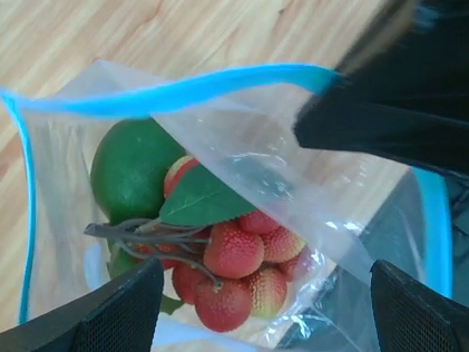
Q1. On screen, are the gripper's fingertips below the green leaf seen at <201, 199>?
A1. yes

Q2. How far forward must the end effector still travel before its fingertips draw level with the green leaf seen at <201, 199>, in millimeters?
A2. roughly 77 mm

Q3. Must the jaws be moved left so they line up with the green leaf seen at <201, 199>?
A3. yes

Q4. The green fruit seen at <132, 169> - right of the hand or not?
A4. no

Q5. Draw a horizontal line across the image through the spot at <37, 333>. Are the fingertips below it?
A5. no

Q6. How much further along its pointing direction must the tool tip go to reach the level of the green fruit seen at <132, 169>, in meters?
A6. roughly 0.128 m

